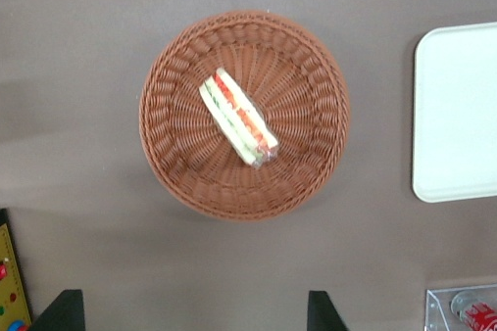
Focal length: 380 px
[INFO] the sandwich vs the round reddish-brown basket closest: The sandwich
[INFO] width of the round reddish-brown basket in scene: 291 mm
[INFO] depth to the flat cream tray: 580 mm
